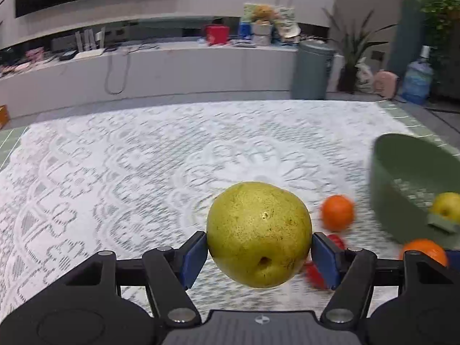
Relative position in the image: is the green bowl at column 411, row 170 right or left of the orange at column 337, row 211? right
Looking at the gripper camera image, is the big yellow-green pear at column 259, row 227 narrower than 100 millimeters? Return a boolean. true
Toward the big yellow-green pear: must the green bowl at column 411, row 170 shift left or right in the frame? left
